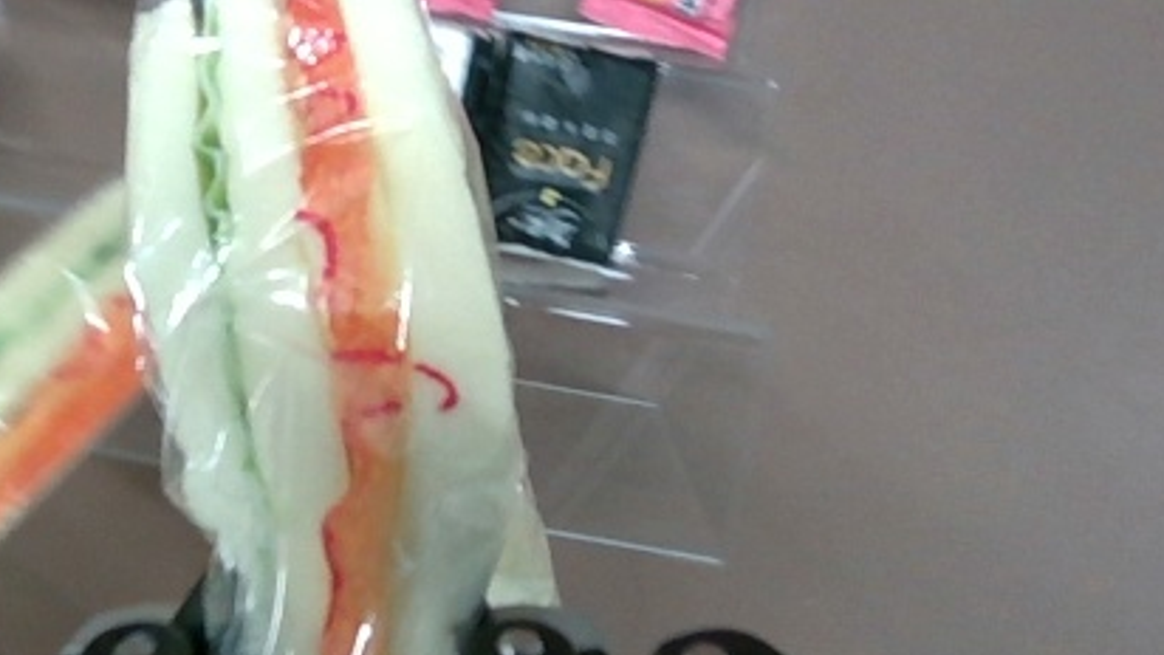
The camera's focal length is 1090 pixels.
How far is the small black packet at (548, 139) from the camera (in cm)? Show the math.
Physical size ≈ 6.7 cm
Opposite edges: (528, 247), (567, 47)
Apparent size = √((567 − 528)² + (247 − 47)²) = 204 px
Distance from the camera = focal length × physical size / apparent size = 1090 × 6.7 / 204 = 35.8 cm
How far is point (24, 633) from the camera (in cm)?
52.0
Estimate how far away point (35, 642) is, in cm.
52.0
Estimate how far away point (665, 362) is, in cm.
48.9
